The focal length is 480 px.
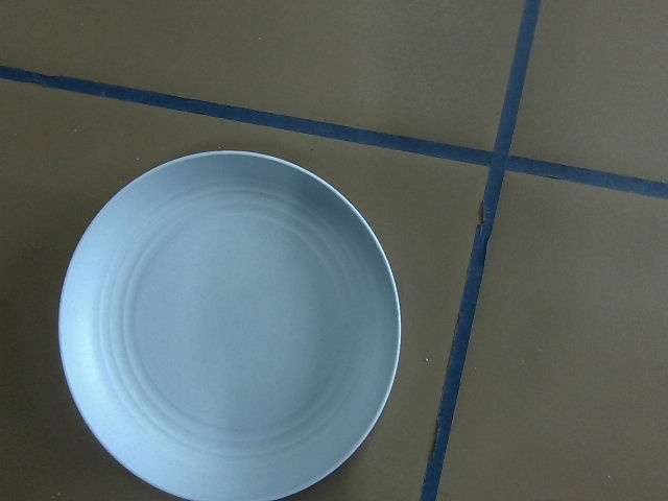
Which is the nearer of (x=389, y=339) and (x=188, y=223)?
(x=389, y=339)

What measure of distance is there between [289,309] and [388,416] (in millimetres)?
99

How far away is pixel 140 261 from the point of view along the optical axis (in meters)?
0.333

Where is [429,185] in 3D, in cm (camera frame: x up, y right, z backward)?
(4.3, 6.4, -32.8)

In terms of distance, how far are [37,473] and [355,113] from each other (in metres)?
0.347

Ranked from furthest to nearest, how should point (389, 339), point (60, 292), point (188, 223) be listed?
point (60, 292), point (188, 223), point (389, 339)

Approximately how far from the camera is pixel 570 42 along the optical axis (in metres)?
0.322

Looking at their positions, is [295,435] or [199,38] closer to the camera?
[295,435]

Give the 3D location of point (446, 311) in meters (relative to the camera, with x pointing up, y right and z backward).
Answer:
(-0.042, 0.075, -0.325)

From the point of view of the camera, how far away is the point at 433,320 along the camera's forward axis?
325 millimetres

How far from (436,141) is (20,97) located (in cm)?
31.1

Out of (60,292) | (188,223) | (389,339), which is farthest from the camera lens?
(60,292)

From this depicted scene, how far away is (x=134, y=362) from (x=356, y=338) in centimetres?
15.5

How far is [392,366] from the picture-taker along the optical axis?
30.3 cm

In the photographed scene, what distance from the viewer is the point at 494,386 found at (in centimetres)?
32.0

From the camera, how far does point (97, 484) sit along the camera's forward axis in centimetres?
34.5

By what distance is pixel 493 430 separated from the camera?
31.9 cm

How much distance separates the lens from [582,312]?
31.6cm

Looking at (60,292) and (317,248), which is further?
(60,292)

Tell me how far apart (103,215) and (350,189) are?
166 millimetres

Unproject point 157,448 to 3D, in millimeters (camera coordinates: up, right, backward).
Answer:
(-135, -121, -326)

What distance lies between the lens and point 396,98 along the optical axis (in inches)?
13.09

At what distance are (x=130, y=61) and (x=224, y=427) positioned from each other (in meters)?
0.272
